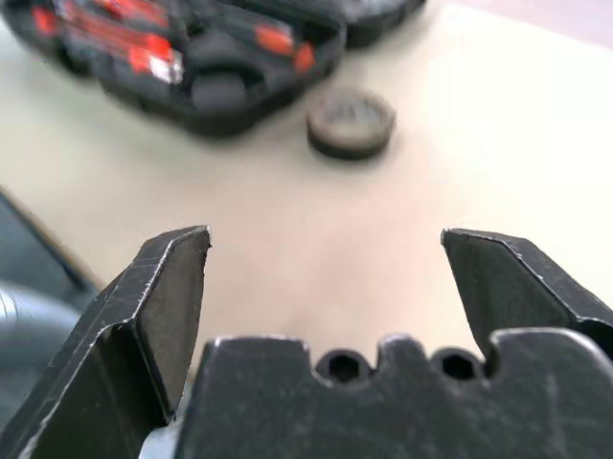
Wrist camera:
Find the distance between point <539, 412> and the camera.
It's 4.0 cm away.
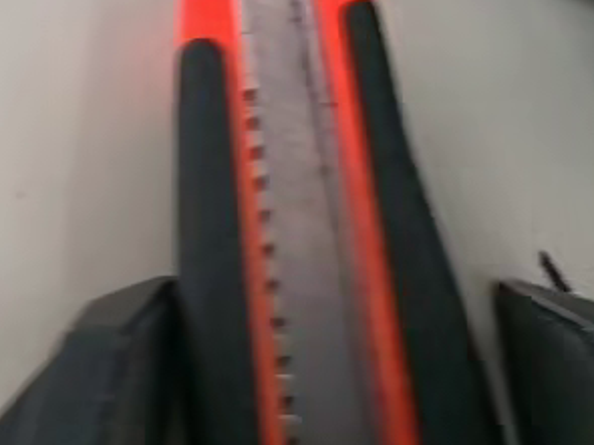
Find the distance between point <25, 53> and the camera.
It's 11.3 cm away.
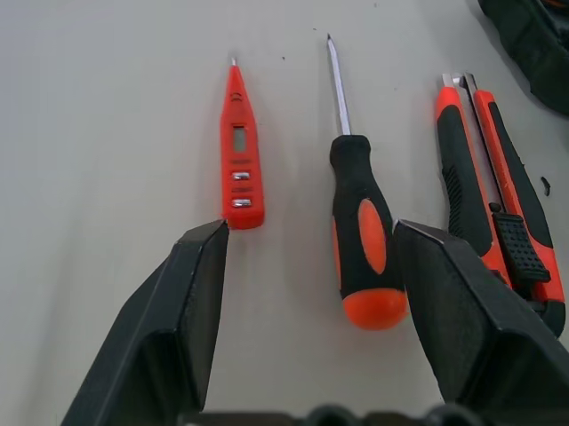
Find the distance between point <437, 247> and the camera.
It's 7.7 cm away.
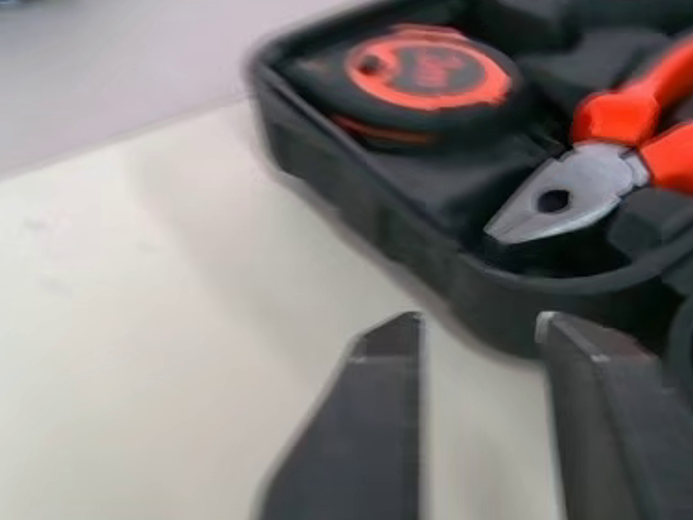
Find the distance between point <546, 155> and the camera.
It's 19.5 cm away.
